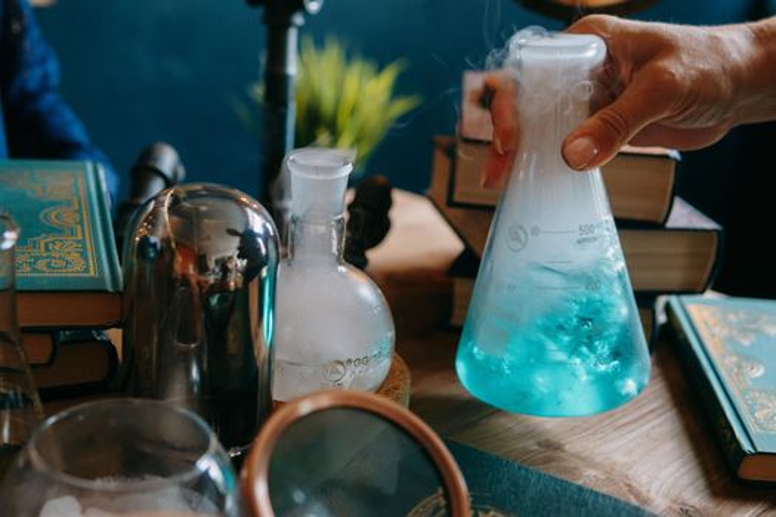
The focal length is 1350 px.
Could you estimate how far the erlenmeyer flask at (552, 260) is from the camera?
~0.634m
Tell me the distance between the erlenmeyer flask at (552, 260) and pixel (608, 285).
~0.032m
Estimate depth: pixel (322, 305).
~0.605m
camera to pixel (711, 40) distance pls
~0.663m
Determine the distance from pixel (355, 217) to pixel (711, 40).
~0.212m
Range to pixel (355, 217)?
~0.744m
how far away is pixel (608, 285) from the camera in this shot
~0.645m
